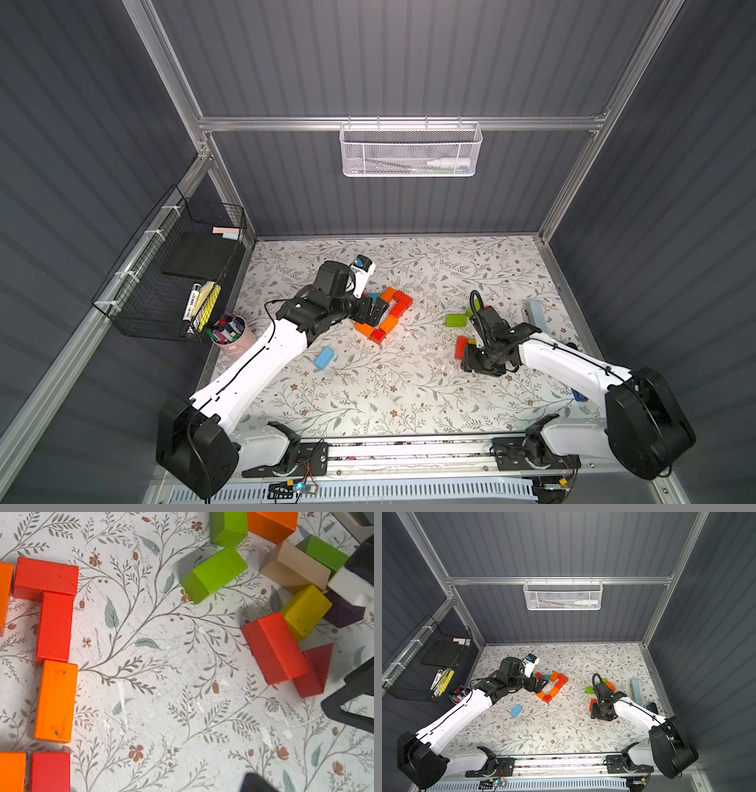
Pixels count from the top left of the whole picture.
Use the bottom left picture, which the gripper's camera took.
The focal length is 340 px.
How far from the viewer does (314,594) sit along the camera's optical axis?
42.7 cm

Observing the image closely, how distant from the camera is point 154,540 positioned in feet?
1.282

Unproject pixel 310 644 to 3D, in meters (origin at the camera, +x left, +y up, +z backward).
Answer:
(-0.124, 0.012, -0.443)

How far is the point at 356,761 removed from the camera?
0.423 m

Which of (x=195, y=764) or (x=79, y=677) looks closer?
(x=79, y=677)

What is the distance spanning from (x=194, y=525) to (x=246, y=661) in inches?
6.22

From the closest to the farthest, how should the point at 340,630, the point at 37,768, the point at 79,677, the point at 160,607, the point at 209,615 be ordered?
1. the point at 37,768
2. the point at 79,677
3. the point at 160,607
4. the point at 209,615
5. the point at 340,630

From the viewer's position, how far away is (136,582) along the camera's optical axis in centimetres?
36.5

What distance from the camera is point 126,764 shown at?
1.028ft

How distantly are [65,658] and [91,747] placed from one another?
0.251ft

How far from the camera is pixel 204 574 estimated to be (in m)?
0.370

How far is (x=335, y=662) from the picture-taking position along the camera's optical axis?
45.1cm

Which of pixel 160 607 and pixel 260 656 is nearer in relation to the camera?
pixel 160 607

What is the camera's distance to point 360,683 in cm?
36.1

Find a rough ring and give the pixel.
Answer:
(55,702)

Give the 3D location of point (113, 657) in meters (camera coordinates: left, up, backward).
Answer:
(0.070, -0.005, -0.332)

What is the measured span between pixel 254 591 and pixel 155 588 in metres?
0.119

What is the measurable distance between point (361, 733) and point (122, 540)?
0.303m
